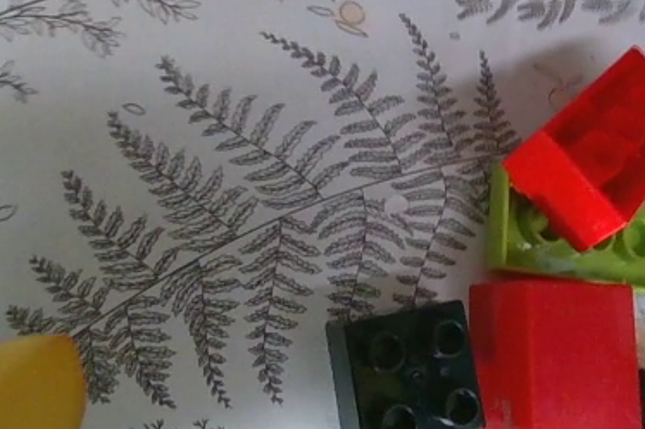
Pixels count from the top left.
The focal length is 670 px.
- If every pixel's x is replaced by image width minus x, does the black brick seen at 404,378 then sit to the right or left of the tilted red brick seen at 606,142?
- right
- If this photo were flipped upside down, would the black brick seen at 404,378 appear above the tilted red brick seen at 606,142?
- yes
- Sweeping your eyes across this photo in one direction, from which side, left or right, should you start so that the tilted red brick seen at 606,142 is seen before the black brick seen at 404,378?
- right
